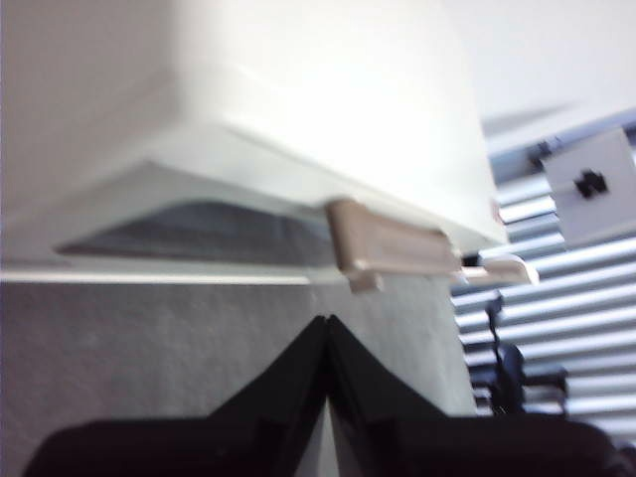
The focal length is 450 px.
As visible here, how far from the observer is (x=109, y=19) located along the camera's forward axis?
0.349ft

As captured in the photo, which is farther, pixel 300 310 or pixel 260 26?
pixel 300 310

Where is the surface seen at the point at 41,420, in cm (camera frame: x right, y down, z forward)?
(-14.8, 9.5, 23.6)

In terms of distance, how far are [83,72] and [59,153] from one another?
22mm

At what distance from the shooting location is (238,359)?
37.2cm

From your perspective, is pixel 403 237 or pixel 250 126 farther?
pixel 403 237

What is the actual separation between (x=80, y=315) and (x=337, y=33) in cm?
21.7

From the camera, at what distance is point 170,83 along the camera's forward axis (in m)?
0.10

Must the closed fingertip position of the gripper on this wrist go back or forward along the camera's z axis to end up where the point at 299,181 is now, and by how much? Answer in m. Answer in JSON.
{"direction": "forward", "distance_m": 0.022}

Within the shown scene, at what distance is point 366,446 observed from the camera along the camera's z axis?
2.87 inches

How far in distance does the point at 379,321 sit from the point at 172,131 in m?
0.55

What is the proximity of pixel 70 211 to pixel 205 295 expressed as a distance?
22.4 cm

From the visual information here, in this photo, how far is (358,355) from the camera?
103 millimetres

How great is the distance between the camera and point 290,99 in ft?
0.41

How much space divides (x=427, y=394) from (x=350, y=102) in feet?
2.13

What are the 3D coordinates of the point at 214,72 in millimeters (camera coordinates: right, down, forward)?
(-25, -38, 103)

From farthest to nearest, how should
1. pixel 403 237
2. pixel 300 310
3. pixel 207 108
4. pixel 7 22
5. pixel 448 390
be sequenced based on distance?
pixel 448 390
pixel 300 310
pixel 403 237
pixel 7 22
pixel 207 108

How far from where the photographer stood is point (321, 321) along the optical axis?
126mm

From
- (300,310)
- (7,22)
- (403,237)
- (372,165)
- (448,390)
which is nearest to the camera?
(7,22)

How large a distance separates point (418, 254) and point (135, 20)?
147 mm

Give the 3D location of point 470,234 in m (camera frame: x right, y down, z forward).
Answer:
(0.089, -0.003, 0.276)

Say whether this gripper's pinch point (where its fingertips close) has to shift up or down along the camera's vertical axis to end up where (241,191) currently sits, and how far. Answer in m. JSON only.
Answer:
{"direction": "up", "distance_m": 0.045}

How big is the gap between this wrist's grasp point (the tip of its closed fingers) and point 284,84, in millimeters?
73

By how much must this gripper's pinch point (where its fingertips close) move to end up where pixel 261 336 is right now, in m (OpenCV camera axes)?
(-0.058, 0.057, 0.279)

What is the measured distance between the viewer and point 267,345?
40.8 cm

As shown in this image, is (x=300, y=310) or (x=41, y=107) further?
(x=300, y=310)

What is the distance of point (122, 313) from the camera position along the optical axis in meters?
0.29
